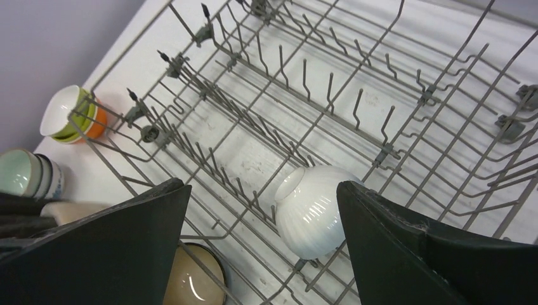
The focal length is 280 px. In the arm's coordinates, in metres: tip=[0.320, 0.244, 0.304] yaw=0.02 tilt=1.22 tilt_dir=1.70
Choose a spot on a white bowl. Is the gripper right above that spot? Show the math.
White bowl: at (309, 222)
Going straight down, the gripper lands at: (303, 215)
Error right in the image ≈ 0.005 m
Error up in the image ≈ -0.008 m
Image right, in the arm's axes = (cos(yaw), sin(yaw)) = (cos(0.02), sin(0.02)) = (1.000, 0.020)
Image up, in the arm's axes = (-sin(yaw), cos(yaw)) = (-0.020, 1.000)
Move = error right × image right + error up × image up = 0.005 × (1.000, 0.020) + (-0.008) × (-0.020, 1.000) = (0.005, -0.008) m
New position = tip + move = (0.320, 0.244) + (0.005, -0.008) = (0.325, 0.236) m
Distance to move = √(0.005² + (-0.008)²) = 0.009 m
Lined up (within 0.02 m)? 0.009 < 0.02, so yes
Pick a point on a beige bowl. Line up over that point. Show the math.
Beige bowl: at (193, 289)
Going straight down, the gripper lands at: (303, 215)
Error right in the image ≈ -0.193 m
Error up in the image ≈ -0.095 m
Image right, in the arm's axes = (cos(yaw), sin(yaw)) = (cos(0.02), sin(0.02)) = (1.000, 0.020)
Image up, in the arm's axes = (-sin(yaw), cos(yaw)) = (-0.020, 1.000)
Move = error right × image right + error up × image up = -0.193 × (1.000, 0.020) + (-0.095) × (-0.020, 1.000) = (-0.191, -0.099) m
New position = tip + move = (0.320, 0.244) + (-0.191, -0.099) = (0.129, 0.145) m
Distance to move = √((-0.191)² + (-0.099)²) = 0.215 m
Lined up already (within 0.02 m)? 0.215 ≥ 0.02, so no
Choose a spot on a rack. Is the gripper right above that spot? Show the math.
Rack: at (417, 115)
Going straight down, the gripper lands at: (303, 215)
Error right in the image ≈ 0.163 m
Error up in the image ≈ 0.157 m
Image right, in the arm's axes = (cos(yaw), sin(yaw)) = (cos(0.02), sin(0.02)) = (1.000, 0.020)
Image up, in the arm's axes = (-sin(yaw), cos(yaw)) = (-0.020, 1.000)
Move = error right × image right + error up × image up = 0.163 × (1.000, 0.020) + 0.157 × (-0.020, 1.000) = (0.160, 0.160) m
New position = tip + move = (0.320, 0.244) + (0.160, 0.160) = (0.480, 0.404) m
Distance to move = √(0.160² + 0.160²) = 0.226 m
Lined up (within 0.02 m)? 0.226 ≥ 0.02, so no
